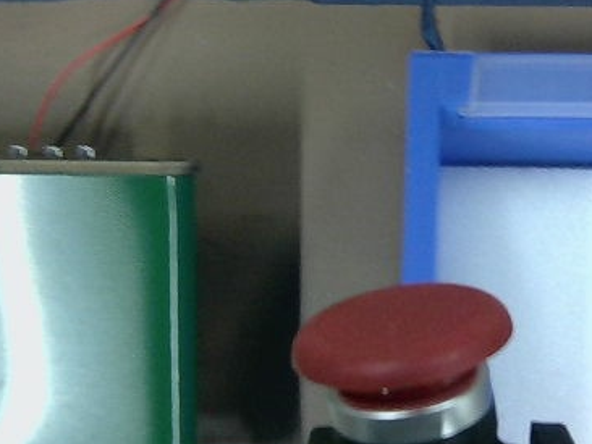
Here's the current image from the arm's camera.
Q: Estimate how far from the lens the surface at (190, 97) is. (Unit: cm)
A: The surface at (190, 97) sits about 38.1 centimetres away.
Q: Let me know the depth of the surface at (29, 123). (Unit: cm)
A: It's roughly 39.5 centimetres from the lens.
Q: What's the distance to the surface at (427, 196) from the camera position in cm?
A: Around 26.9 centimetres.
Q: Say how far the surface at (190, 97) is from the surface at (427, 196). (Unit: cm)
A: roughly 15.9 centimetres
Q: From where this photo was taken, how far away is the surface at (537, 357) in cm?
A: 34.0 centimetres or so.
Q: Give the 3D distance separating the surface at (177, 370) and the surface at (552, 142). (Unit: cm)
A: It's about 18.6 centimetres.
